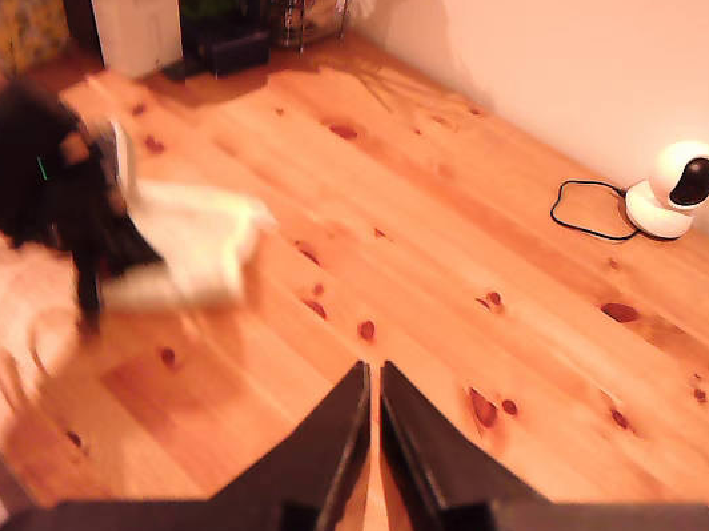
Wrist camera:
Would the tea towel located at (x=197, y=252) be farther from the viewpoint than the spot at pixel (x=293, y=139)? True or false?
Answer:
False
